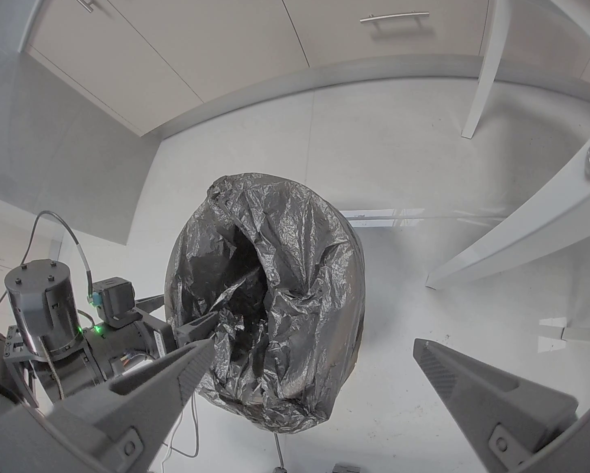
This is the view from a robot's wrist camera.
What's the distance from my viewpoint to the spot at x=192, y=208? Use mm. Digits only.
639
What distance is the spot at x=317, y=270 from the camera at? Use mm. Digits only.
191
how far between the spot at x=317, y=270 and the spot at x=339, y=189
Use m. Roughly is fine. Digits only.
0.32
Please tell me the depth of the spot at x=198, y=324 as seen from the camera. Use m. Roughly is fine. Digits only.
0.21
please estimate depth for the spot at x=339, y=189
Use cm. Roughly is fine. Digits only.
47
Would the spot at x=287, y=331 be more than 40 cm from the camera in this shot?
no
